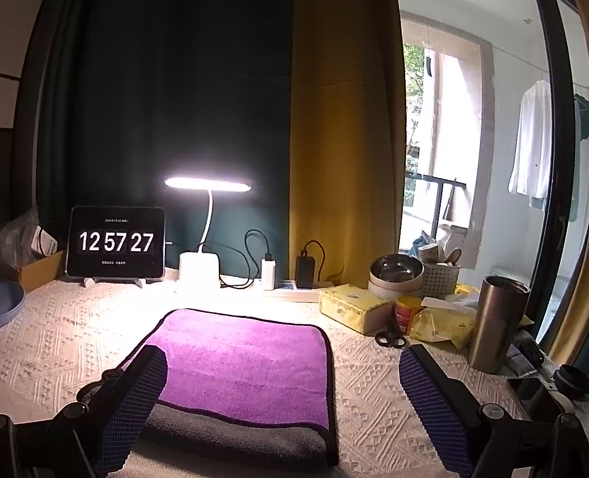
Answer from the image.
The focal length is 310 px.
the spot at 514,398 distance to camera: 0.326 m
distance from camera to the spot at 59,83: 0.548 m
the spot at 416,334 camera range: 0.519 m
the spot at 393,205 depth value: 0.689 m
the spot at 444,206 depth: 2.404 m
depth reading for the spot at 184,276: 0.668 m
